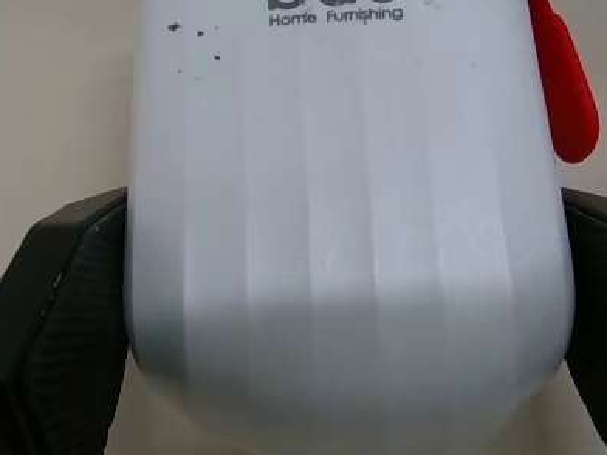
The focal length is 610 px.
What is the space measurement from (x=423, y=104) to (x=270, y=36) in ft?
0.075

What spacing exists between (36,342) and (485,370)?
0.049m

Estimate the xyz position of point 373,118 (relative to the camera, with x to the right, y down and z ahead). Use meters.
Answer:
(0.009, -0.014, 0.078)

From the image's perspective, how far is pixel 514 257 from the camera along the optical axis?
2.86 inches

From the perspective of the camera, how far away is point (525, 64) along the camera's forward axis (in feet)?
0.272

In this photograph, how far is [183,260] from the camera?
0.073m

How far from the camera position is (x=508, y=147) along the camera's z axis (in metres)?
0.077

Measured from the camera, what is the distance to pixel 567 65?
98 millimetres

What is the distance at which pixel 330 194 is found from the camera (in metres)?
0.074

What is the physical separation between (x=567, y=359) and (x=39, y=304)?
0.235 ft

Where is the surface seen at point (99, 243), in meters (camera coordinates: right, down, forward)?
(-0.027, 0.002, 0.079)

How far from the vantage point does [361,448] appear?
76mm

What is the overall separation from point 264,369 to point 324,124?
0.031 metres

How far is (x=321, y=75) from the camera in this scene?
79mm

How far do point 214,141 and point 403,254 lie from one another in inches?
1.08

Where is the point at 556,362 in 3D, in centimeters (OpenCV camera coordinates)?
(3.1, 1.7, 7.7)

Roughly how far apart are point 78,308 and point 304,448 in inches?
1.27

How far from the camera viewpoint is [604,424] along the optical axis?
0.272 ft
